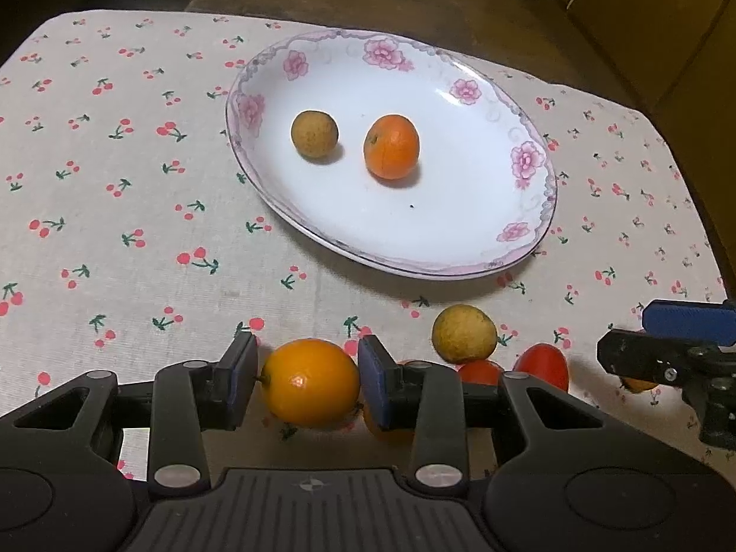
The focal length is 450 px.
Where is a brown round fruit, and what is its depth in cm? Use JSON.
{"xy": [314, 133], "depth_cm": 22.8}
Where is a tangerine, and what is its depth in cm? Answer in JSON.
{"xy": [391, 147], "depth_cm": 22.2}
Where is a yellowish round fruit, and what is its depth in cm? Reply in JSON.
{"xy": [465, 333], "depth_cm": 18.1}
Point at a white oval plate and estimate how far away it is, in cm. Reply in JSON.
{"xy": [520, 229], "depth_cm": 21.3}
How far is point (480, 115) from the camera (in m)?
0.273
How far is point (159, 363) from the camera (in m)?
0.175
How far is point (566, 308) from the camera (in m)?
0.222
